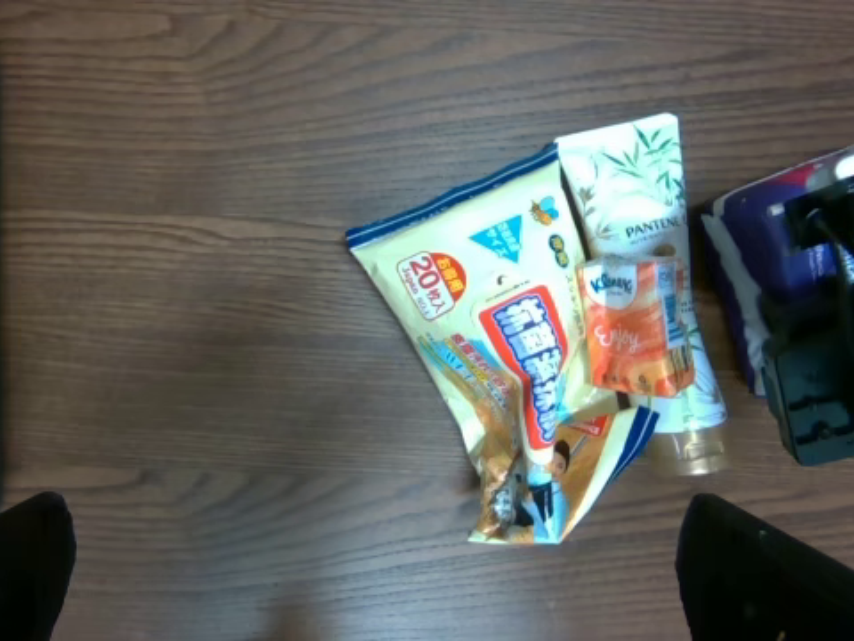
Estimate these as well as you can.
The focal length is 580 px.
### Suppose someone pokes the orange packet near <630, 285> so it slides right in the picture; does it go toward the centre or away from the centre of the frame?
Away from the centre.

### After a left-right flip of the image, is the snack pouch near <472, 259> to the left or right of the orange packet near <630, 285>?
Right.

